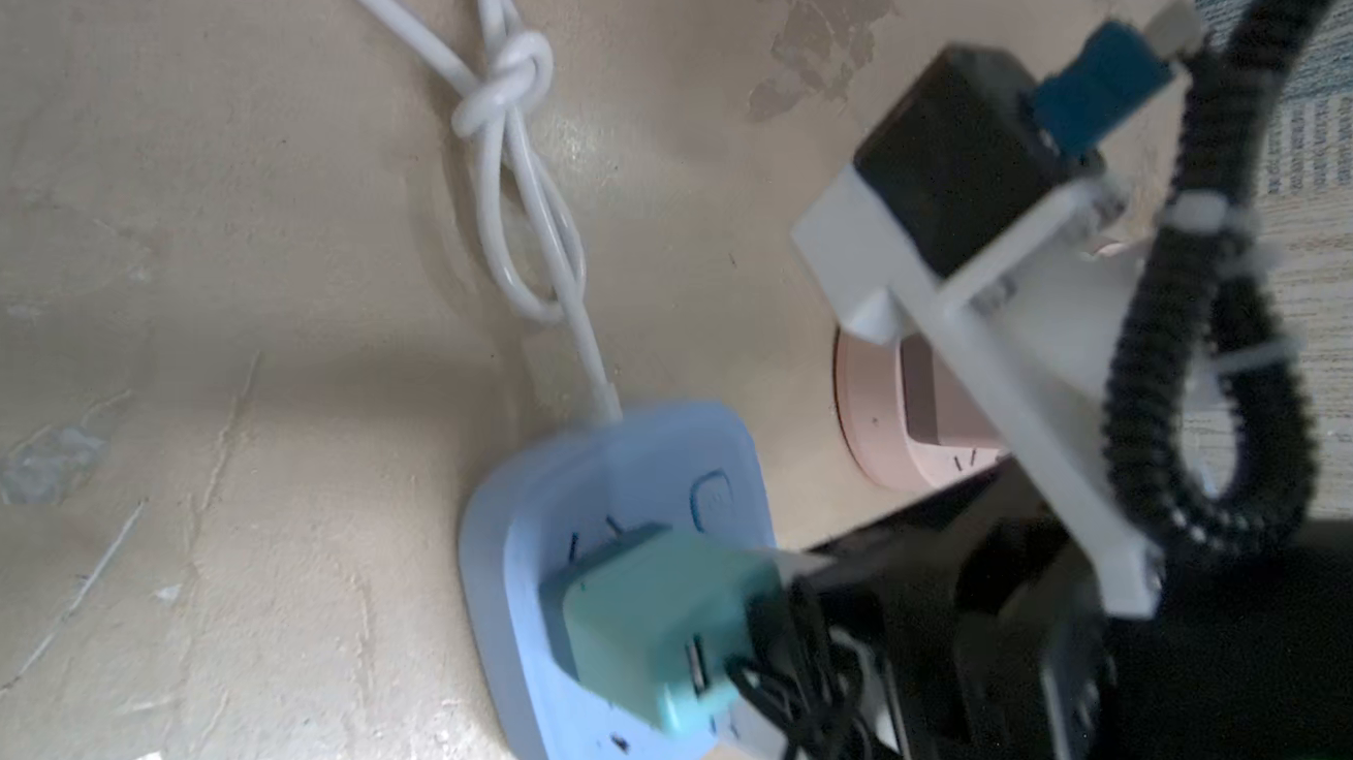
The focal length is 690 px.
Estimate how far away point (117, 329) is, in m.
0.14
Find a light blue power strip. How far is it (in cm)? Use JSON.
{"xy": [524, 573], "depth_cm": 17.8}
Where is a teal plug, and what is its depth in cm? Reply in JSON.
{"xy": [647, 633], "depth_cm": 15.5}
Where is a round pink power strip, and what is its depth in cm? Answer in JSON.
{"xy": [876, 424], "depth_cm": 29.5}
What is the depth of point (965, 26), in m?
0.33
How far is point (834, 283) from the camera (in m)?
0.13
